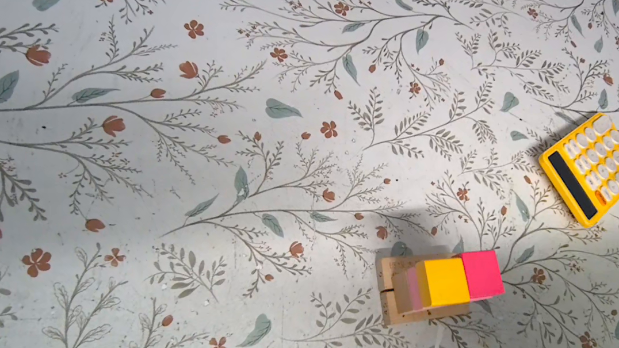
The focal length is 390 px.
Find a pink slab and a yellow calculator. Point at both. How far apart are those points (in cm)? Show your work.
Pink slab: pixel (479, 261), depth ≈ 27.9 cm
Yellow calculator: pixel (591, 165), depth ≈ 42.5 cm
Gap in the image plane ≈ 18.9 cm
Depth gap = 42.5 - 27.9 = 14.6 cm
Distance = sqrt(gap in the image plane^2 + depth gap^2) = sqrt(18.9^2 + 14.6^2) = 23.9 cm
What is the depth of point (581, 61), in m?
0.496
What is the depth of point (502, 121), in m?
0.425
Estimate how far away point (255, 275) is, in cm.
30.1
